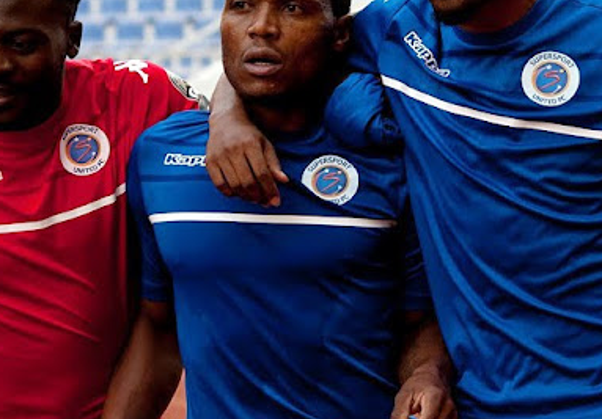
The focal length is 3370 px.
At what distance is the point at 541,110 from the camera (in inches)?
247

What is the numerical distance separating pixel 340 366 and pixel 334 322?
9 centimetres

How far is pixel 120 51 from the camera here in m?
31.5

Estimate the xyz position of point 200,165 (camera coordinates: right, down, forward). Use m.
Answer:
(-0.20, -0.09, 6.62)

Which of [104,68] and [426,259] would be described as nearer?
[426,259]

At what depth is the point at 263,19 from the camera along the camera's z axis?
6407mm

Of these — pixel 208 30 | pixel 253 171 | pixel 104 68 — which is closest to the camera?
pixel 253 171

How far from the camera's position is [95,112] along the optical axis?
24.0ft

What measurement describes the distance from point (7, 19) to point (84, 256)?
20.5 inches

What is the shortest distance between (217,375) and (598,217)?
794 mm

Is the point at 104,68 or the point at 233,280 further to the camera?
the point at 104,68

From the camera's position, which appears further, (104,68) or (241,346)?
(104,68)

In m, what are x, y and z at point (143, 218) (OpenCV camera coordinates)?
(-0.32, 0.02, 6.82)

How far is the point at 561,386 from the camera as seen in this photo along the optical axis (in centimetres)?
620

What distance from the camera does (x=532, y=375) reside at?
6223 mm

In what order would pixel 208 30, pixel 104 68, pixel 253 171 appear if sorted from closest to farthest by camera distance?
pixel 253 171, pixel 104 68, pixel 208 30

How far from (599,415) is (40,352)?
4.47ft

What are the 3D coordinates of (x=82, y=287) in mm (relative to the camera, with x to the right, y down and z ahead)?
(-456, 164, 7032)

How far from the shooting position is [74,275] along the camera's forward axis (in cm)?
702

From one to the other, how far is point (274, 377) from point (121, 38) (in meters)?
31.6

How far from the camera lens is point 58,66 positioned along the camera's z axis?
7.13 metres

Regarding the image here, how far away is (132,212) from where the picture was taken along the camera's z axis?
22.9 ft

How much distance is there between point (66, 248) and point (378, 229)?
0.87 metres
